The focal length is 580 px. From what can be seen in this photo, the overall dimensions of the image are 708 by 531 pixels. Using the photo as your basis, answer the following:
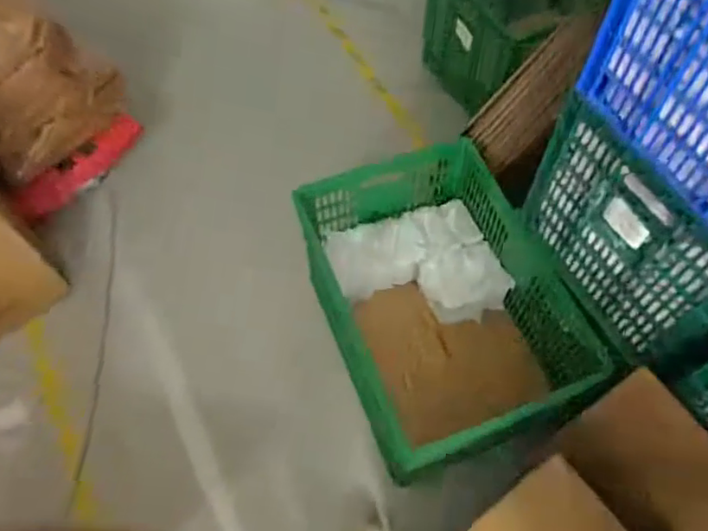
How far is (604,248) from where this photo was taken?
107.0cm

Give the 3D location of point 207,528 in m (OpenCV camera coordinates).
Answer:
(-0.357, 0.645, 1.437)

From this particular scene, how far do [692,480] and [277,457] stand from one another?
3.114 ft

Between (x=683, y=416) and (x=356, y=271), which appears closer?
(x=683, y=416)

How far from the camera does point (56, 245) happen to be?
175.0cm

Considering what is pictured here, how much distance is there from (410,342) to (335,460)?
1.171ft

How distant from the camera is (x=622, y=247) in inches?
40.12

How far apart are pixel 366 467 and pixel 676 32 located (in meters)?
1.152

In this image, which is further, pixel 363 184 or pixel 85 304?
pixel 85 304

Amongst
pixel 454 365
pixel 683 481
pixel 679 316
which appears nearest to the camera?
pixel 679 316

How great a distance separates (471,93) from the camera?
185.6cm

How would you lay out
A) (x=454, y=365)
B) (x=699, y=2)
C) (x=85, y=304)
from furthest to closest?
(x=85, y=304)
(x=454, y=365)
(x=699, y=2)

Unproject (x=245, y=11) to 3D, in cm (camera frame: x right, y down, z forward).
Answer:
(-48.9, -114.9, 264.6)

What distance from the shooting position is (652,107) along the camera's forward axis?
2.745 ft

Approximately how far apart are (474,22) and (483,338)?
0.966m

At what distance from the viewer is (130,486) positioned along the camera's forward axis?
4.771ft

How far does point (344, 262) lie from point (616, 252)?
69.9cm

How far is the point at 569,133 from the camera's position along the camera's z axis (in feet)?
3.374

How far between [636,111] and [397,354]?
0.838 meters

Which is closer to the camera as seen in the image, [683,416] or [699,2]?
[699,2]

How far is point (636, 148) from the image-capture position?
89.1 cm

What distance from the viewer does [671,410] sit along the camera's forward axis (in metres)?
1.093

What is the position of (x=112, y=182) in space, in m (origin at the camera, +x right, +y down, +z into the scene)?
(-0.724, -0.252, 1.788)
